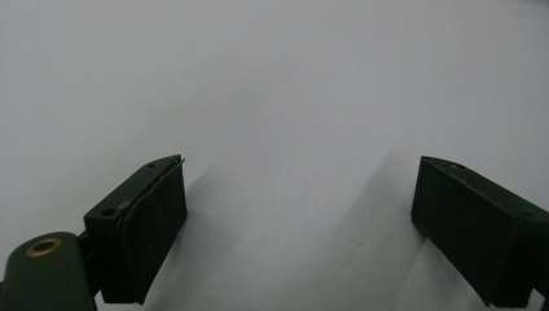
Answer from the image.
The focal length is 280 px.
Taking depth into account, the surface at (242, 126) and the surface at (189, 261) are 56mm apart.
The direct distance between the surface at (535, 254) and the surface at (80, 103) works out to 162mm.
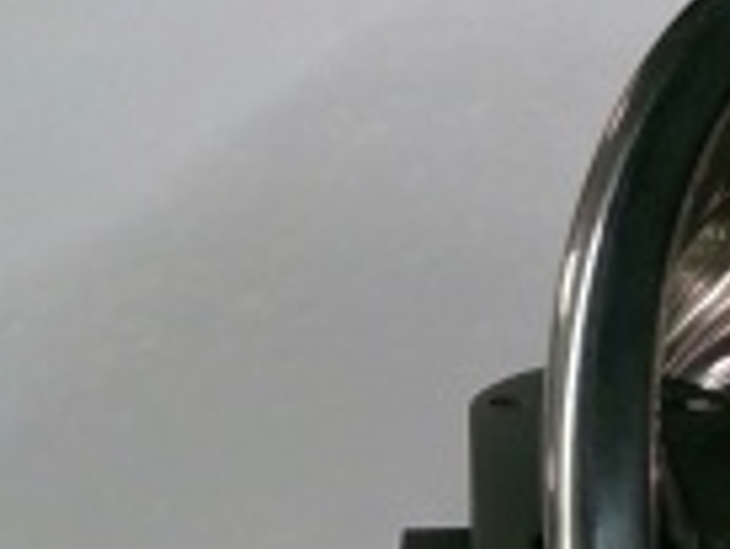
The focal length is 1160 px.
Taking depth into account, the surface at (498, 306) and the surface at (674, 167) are 95mm apart.
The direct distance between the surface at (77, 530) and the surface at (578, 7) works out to 126mm.
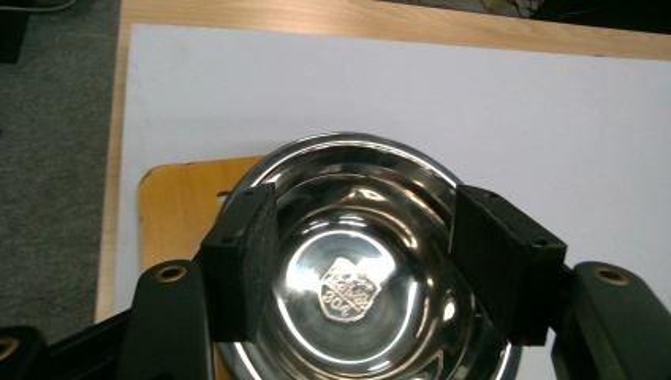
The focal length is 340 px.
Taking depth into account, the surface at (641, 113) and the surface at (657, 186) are 99mm apart.
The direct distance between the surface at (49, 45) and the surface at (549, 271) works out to 1427mm.
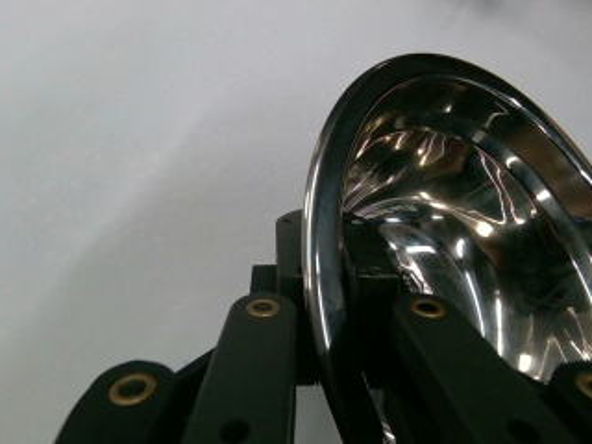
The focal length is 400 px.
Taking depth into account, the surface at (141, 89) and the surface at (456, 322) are 172mm apart.
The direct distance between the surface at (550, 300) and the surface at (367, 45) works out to 159mm.
